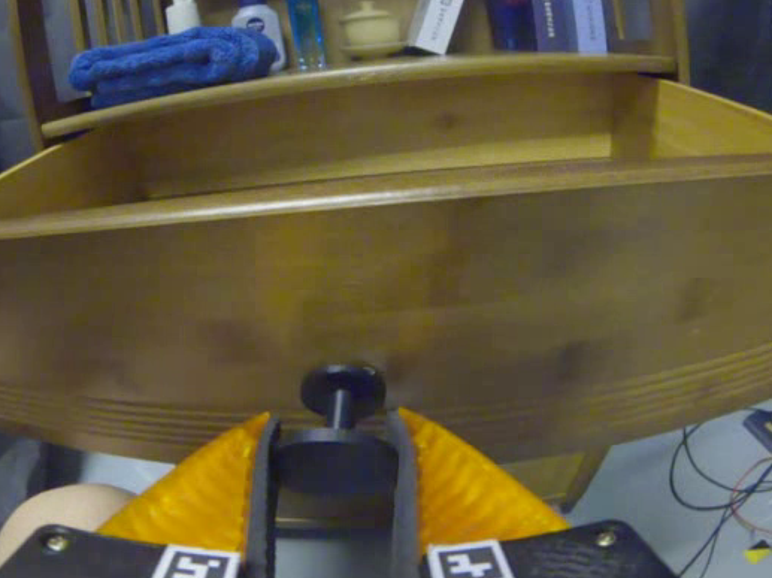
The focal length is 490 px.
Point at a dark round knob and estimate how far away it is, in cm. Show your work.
Pixel: (344, 387)
Endpoints: (302, 396), (384, 396)
Apparent size = 384 - 302 = 82 px
Actual size: about 2.7 cm
Distance from the camera = focal length * actual size / apparent size = 490 * 2.7 / 82 = 16.1 cm
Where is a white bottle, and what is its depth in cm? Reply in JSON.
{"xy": [257, 18], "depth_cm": 55.9}
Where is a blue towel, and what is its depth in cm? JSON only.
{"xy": [190, 58], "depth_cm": 37.5}
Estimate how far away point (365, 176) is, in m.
0.470
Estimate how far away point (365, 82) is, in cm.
32.8
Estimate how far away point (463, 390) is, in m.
0.162
